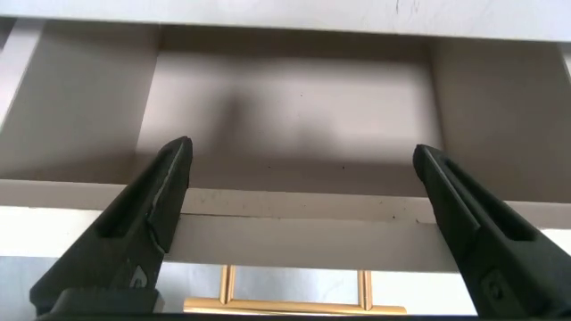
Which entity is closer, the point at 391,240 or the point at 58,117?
the point at 391,240

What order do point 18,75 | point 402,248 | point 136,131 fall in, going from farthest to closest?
1. point 136,131
2. point 18,75
3. point 402,248

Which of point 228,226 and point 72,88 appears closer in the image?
point 228,226

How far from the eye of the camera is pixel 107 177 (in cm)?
24.8

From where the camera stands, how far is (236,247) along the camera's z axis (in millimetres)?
124

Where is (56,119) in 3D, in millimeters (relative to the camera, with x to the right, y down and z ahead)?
(-154, -27, 197)

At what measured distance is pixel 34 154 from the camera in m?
0.184

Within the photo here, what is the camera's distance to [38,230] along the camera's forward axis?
129mm

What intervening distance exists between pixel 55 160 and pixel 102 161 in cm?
4.4

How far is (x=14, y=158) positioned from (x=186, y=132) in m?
0.138

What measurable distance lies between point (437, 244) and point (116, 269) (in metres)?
0.119

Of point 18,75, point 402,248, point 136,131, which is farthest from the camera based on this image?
point 136,131

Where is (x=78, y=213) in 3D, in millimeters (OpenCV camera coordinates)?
(-89, 23, 126)

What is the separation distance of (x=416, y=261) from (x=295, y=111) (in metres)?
0.225

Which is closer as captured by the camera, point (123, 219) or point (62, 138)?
point (123, 219)

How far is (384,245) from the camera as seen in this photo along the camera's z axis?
0.409ft

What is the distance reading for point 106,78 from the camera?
0.782 feet

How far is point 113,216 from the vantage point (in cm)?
8.6

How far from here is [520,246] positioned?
3.07 inches

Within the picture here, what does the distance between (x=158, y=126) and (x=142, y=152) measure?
31mm

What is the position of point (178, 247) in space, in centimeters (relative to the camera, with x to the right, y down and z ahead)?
(-4.4, 3.7, 12.2)

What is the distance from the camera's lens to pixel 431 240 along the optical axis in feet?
0.409
